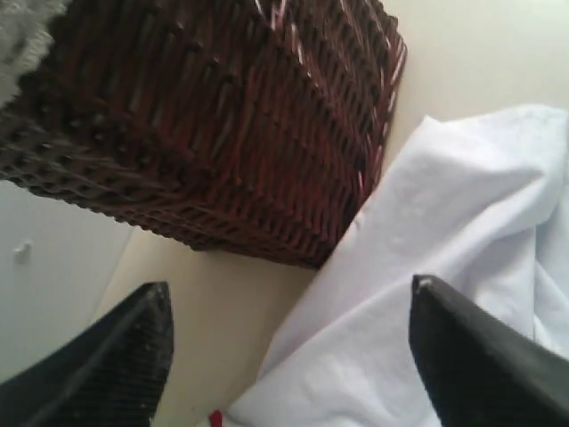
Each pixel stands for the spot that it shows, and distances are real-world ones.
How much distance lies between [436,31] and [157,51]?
1.190 ft

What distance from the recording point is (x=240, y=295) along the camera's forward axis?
480 millimetres

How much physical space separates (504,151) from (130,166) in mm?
280

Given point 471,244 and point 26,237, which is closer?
point 471,244

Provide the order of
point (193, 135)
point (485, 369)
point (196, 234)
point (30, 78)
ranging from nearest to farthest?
point (485, 369) < point (30, 78) < point (193, 135) < point (196, 234)

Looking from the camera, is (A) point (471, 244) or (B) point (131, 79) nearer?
(B) point (131, 79)

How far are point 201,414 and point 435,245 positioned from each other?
285 mm

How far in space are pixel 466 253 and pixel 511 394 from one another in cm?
27.1

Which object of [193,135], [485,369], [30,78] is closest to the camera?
[485,369]

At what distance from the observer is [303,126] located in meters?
0.327

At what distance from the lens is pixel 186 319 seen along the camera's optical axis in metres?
0.511

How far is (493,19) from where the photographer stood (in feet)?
1.435

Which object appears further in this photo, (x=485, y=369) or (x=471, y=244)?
(x=471, y=244)

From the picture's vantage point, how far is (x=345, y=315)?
35.5 cm

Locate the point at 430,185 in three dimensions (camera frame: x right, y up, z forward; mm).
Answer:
(118, 22, 354)

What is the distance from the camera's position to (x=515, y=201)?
0.319 m

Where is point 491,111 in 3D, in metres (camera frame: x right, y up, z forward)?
(0.188, 0.092, 0.398)

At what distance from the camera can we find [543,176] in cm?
32.0

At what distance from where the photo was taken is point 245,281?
48.5cm

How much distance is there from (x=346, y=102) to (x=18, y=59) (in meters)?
0.267

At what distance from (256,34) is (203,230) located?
0.605ft

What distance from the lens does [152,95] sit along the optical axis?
0.217 m

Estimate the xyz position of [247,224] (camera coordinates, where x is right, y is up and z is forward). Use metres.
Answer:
(-0.027, -0.008, 0.311)
